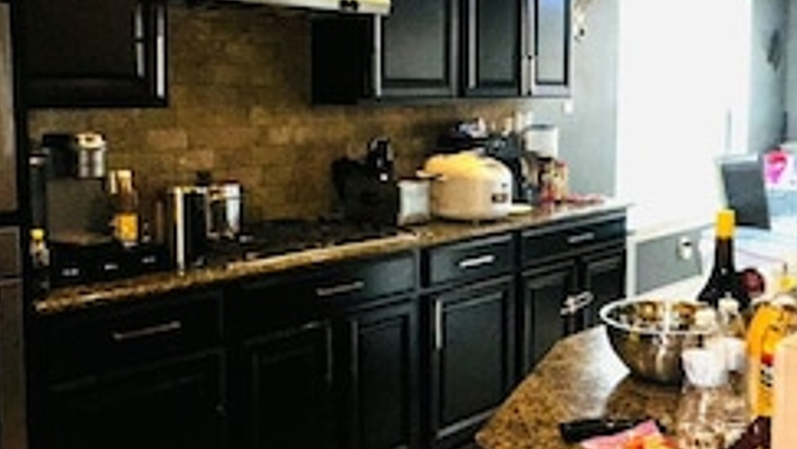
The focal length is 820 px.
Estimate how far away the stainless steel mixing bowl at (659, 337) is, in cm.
146.9
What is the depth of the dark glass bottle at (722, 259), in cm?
160.9
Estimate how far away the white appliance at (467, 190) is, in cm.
329.0
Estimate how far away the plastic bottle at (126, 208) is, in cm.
256.2
